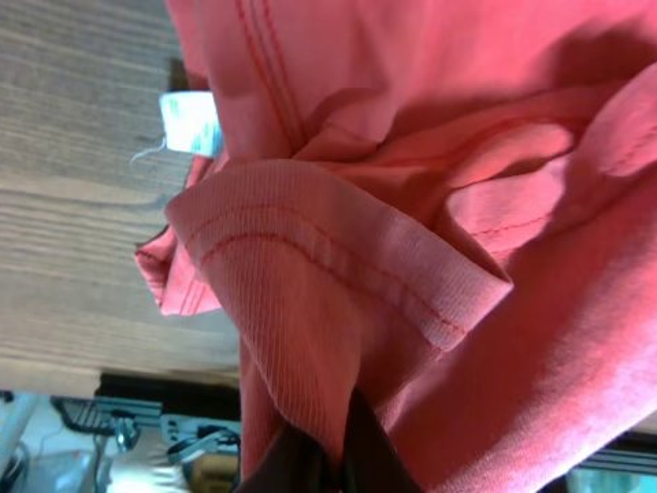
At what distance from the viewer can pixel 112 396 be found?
13.46 inches

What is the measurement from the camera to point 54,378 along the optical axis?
364 millimetres

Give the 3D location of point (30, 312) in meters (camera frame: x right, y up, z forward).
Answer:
(-0.195, -0.044, 0.292)

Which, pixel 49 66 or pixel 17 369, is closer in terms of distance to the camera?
pixel 49 66

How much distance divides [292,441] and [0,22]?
17.6cm

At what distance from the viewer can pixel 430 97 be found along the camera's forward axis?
0.167 meters

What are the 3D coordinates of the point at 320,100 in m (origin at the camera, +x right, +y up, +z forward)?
(-0.003, 0.053, 0.163)

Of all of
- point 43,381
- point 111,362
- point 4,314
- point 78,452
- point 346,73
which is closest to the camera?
point 346,73

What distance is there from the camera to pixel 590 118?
0.166 meters

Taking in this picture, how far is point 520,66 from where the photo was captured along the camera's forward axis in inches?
6.38

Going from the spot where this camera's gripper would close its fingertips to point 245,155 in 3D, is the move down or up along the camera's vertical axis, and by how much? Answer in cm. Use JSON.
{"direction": "up", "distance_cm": 6.8}

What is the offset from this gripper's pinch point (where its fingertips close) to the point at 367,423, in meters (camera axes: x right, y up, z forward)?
(0.006, 0.005, -0.023)

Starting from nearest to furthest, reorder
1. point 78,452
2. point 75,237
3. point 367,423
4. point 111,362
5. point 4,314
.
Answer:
point 367,423
point 75,237
point 4,314
point 111,362
point 78,452

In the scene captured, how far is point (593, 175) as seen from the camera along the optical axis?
0.570ft

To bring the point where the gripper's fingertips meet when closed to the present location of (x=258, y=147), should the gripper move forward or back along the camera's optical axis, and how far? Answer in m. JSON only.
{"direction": "forward", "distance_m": 0.069}

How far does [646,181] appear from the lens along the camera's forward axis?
6.58 inches

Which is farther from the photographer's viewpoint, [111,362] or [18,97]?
[111,362]

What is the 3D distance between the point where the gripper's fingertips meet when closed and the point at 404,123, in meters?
0.115

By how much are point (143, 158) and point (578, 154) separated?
181 millimetres

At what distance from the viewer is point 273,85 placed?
158 mm

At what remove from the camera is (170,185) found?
8.16 inches

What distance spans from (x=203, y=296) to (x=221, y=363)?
12.8cm

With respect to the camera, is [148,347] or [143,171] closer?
[143,171]

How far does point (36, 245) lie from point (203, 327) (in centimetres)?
10.9

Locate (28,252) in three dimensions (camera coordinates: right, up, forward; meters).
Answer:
(-0.167, -0.003, 0.247)

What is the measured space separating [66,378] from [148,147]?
267 mm

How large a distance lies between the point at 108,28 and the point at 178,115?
1.43 inches
